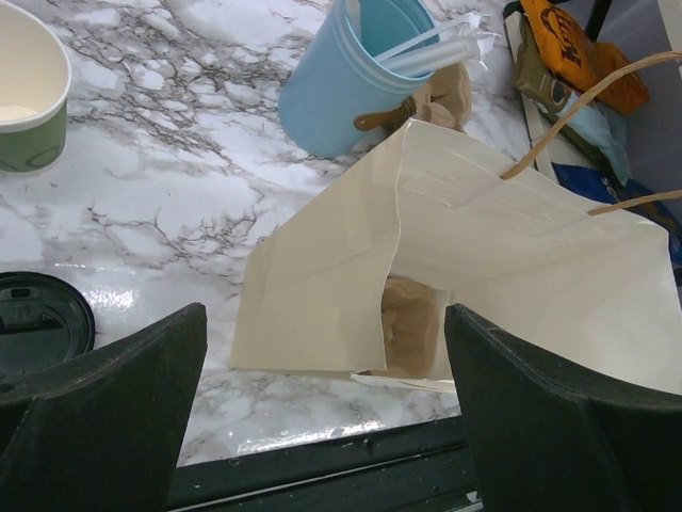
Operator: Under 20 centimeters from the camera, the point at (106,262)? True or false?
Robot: false
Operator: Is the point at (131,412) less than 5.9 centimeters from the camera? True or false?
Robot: false
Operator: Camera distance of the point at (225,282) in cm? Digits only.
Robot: 39.9
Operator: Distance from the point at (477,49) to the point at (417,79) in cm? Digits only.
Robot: 5.3
